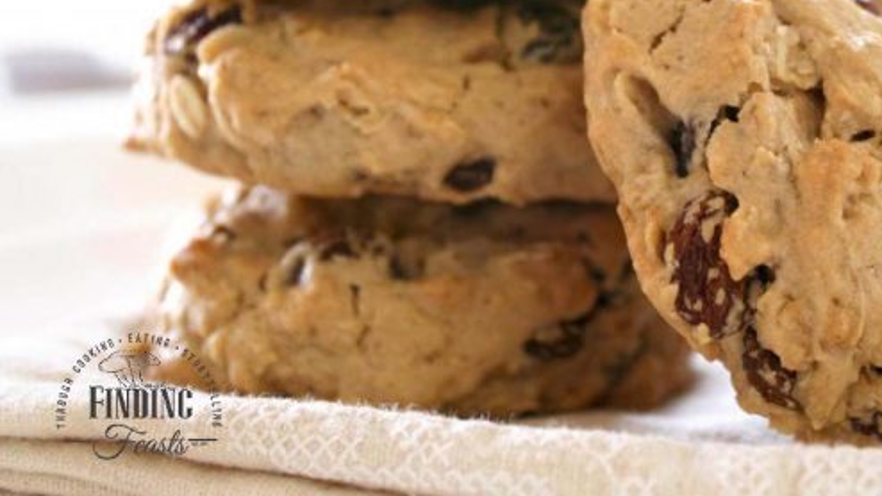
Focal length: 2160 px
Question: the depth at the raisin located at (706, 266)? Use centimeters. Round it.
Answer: 25 cm.

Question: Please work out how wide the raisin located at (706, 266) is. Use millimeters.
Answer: 8 mm.

